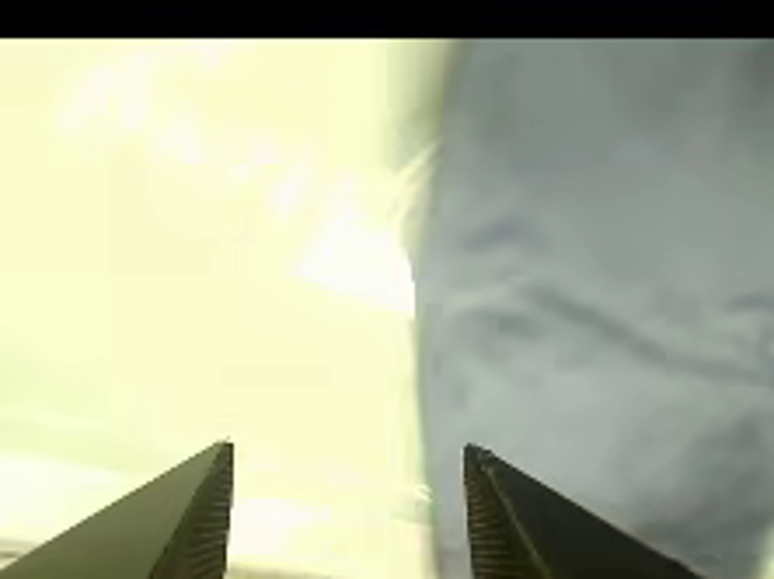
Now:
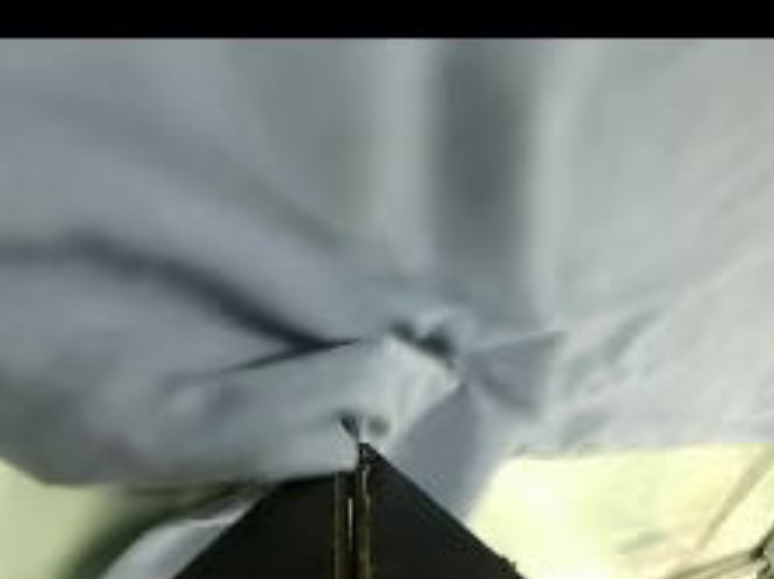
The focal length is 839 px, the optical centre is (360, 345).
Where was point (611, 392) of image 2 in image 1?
out of view
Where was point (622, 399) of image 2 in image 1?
out of view
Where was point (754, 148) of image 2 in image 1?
out of view
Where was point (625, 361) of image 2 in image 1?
out of view
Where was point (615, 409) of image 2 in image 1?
out of view
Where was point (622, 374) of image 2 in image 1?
out of view
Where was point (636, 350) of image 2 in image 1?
out of view
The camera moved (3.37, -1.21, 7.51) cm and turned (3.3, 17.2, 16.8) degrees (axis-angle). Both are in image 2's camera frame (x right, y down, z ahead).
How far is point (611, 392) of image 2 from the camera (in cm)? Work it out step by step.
In image 1: out of view, so can't triangulate
Estimated depth ≈ 33.8 cm
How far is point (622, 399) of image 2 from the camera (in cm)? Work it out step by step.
In image 1: out of view, so can't triangulate
Estimated depth ≈ 34.9 cm
